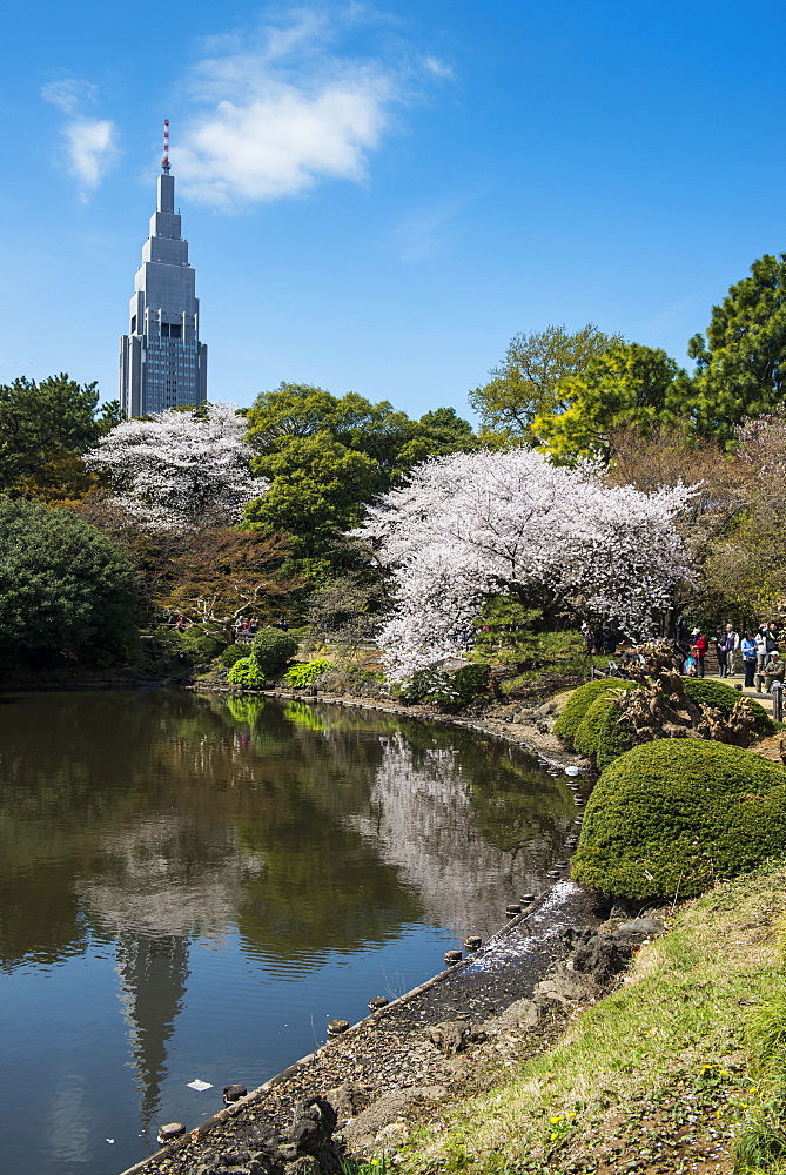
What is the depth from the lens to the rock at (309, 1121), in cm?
429.3
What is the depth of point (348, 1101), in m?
5.230
